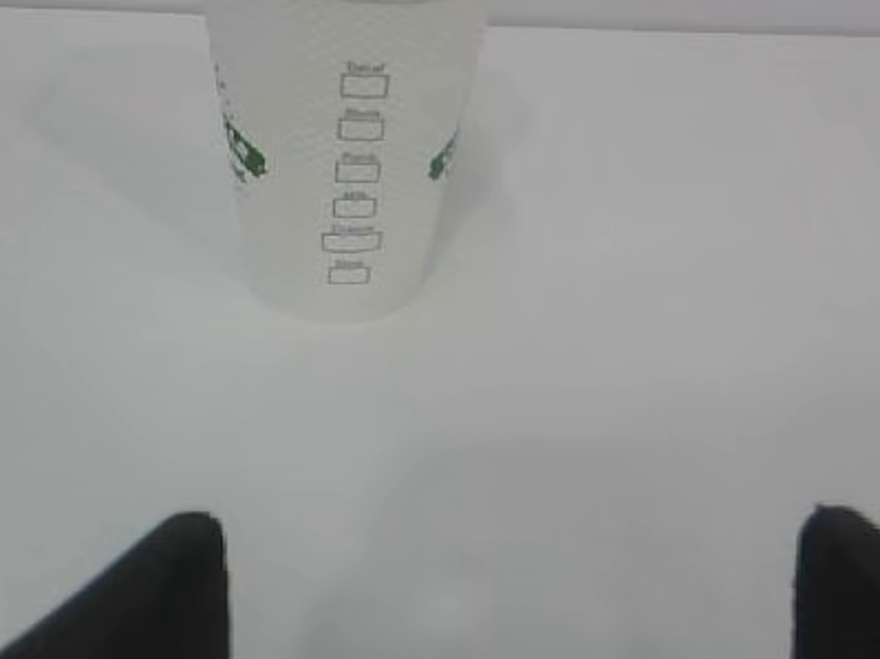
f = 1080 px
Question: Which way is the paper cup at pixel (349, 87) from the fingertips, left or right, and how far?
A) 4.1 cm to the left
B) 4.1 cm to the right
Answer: A

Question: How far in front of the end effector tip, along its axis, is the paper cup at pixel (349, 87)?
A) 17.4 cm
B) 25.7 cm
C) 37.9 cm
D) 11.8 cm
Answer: A

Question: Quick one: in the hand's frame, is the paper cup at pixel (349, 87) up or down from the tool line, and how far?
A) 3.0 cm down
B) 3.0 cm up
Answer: B

